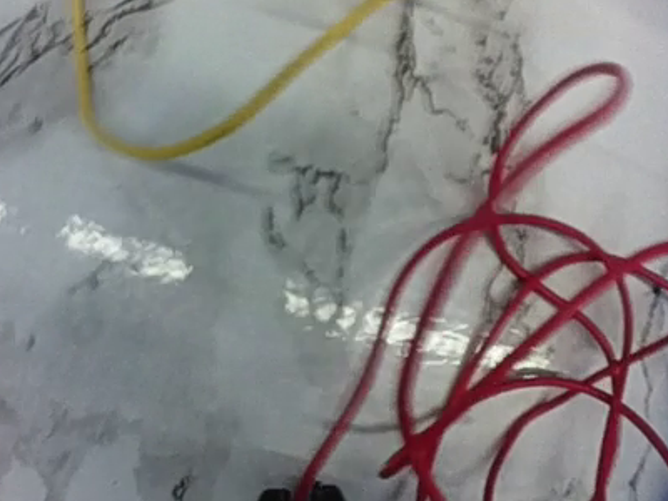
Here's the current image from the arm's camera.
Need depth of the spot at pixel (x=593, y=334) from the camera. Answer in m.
Roughly 0.109 meters from the viewpoint.
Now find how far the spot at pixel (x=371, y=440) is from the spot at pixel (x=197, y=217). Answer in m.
Approximately 0.051 meters.
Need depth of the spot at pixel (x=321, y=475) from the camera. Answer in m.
It's about 0.100 meters away.
